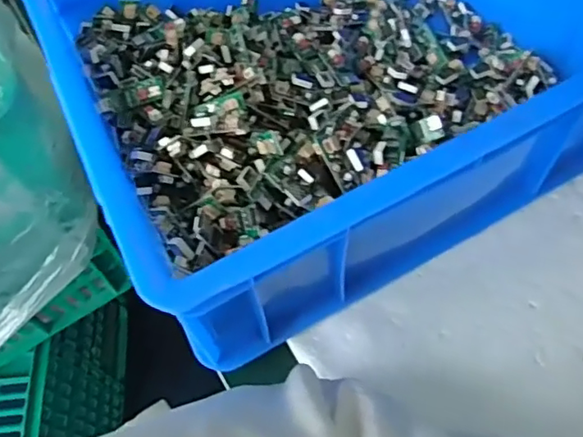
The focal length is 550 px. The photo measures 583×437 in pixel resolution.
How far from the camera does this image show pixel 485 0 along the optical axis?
0.449 m

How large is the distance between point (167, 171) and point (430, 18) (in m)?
0.284

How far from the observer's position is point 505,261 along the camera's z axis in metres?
0.371

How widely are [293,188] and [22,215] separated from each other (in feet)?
0.962

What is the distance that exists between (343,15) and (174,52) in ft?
0.542

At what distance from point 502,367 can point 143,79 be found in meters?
0.272

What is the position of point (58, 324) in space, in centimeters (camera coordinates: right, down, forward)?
(-29.2, 12.8, 69.9)

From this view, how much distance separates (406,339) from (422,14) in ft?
0.871

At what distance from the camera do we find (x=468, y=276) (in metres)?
0.367

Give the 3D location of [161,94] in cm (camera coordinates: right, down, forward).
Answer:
(-8.0, -7.7, 32.6)

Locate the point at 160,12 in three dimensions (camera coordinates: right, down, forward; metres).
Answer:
(-0.096, -0.151, 0.381)

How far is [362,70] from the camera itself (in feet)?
1.313

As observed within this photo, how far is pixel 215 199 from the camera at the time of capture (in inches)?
11.12

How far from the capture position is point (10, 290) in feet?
1.721

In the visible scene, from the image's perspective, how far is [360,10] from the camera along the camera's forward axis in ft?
1.488

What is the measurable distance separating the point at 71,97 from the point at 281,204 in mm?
132

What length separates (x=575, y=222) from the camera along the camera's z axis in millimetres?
381

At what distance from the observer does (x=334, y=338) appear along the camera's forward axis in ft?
1.163
